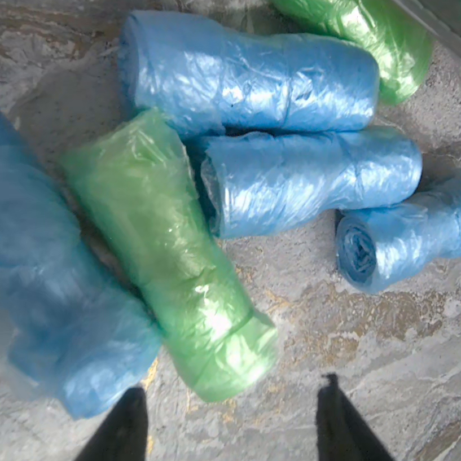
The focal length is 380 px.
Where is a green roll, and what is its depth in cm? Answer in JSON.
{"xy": [171, 251], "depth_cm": 13.5}
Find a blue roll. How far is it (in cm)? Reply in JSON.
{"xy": [8, 251], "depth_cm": 11.0}
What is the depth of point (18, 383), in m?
0.141
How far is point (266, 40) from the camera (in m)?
0.147
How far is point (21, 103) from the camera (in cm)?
13.9
